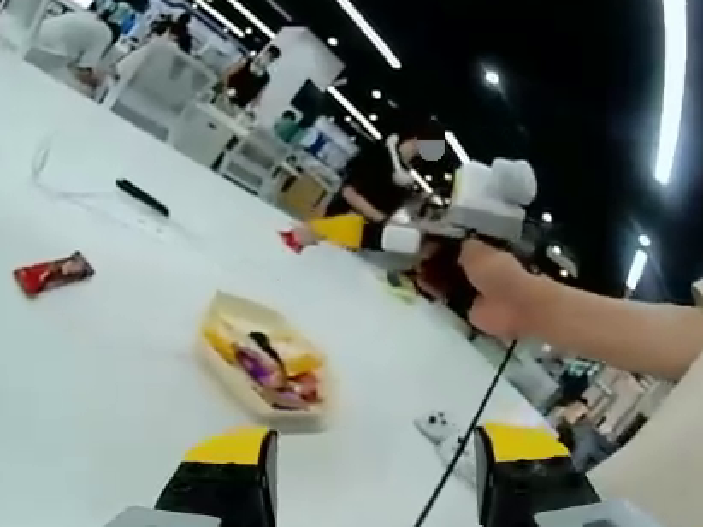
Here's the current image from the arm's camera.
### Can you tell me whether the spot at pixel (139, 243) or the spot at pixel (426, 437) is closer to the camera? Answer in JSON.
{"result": "spot at pixel (139, 243)"}

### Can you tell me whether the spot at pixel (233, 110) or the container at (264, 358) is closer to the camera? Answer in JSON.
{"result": "container at (264, 358)"}

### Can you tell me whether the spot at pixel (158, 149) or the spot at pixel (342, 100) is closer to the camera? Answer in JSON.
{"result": "spot at pixel (158, 149)"}

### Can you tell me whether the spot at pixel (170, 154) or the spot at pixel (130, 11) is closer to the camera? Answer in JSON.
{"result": "spot at pixel (170, 154)"}

